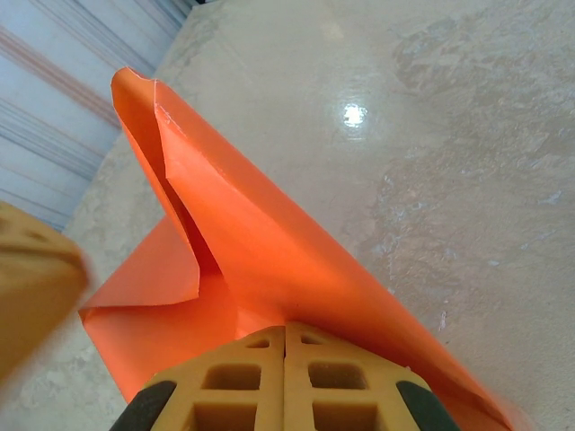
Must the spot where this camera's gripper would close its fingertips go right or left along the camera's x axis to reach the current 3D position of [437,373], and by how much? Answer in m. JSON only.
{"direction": "right", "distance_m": 0.031}

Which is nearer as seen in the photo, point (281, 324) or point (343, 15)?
point (281, 324)

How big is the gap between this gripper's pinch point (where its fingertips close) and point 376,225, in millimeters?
189

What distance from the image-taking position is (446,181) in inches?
9.93

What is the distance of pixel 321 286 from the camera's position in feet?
0.251

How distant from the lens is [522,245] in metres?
0.210

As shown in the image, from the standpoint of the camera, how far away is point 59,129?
0.569 metres

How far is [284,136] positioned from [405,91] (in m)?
0.125

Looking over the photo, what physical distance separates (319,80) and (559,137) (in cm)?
22.3

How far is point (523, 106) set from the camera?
0.244m

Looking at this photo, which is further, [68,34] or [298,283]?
[68,34]

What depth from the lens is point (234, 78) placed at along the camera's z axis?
46.7 cm

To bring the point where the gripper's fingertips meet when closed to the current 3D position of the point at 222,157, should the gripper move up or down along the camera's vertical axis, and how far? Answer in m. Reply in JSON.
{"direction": "up", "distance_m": 0.046}

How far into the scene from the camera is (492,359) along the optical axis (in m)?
0.196

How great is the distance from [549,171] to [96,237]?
1.683ft

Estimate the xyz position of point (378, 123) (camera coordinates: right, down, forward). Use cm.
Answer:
(8.1, -7.8, 30.6)

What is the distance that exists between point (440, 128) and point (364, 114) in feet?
0.237

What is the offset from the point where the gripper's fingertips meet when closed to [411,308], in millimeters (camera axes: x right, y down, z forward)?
(82, 28, 136)

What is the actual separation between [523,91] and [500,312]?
0.157 meters

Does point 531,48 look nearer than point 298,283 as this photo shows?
No

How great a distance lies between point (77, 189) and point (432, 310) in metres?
0.600

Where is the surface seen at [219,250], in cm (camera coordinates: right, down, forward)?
(-1.7, 0.9, 9.1)

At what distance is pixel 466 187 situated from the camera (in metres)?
0.243

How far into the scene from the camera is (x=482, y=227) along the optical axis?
22.7cm

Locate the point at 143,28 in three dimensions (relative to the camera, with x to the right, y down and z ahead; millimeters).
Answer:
(-253, -329, 625)

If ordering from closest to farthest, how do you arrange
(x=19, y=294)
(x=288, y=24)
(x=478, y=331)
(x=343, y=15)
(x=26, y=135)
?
(x=19, y=294), (x=478, y=331), (x=343, y=15), (x=288, y=24), (x=26, y=135)

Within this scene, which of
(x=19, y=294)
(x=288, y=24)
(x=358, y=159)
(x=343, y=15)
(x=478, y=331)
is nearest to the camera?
(x=19, y=294)
